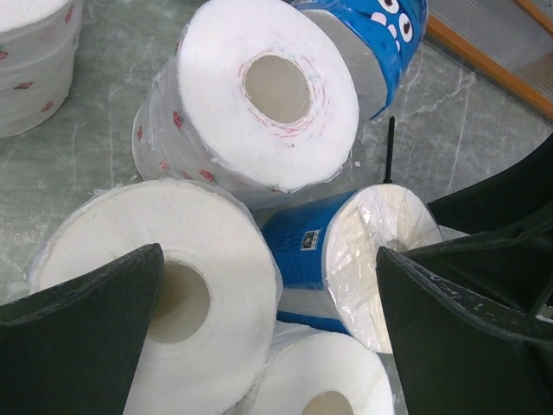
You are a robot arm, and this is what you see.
What's the distance between pixel (293, 347) and pixel (101, 141), in cm? Roughly is fine. Tell me briefly.
I get 19cm.
Can you measure pixel (408, 101) to pixel (146, 292), in cm? Roughly is fine. Tell me briefly.
roughly 40cm
Roughly how far is pixel (419, 180) from pixel (458, 156) in the actual scene, in cm? Roughly is fine. Tell me briefly.
It comes to 9cm.
Which is closest to the camera between pixel (146, 292) and pixel (293, 347)? Tell me briefly.
It's pixel (146, 292).
